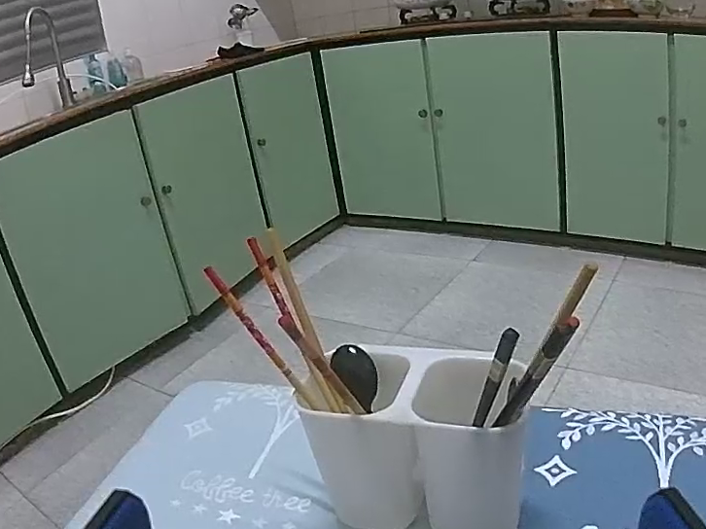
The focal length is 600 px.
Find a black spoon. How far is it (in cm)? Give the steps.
Location: (353, 365)
Endpoints: (337, 347), (376, 393)
Apparent size = sqrt((376 - 337)**2 + (393 - 347)**2) = 60 px
True size ~ 4.3 cm
Depth = focal length * true size / apparent size = 600 * 4.3 / 60 = 43.0 cm
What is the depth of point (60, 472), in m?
1.311
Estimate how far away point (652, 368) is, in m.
1.364
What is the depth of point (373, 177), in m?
2.273
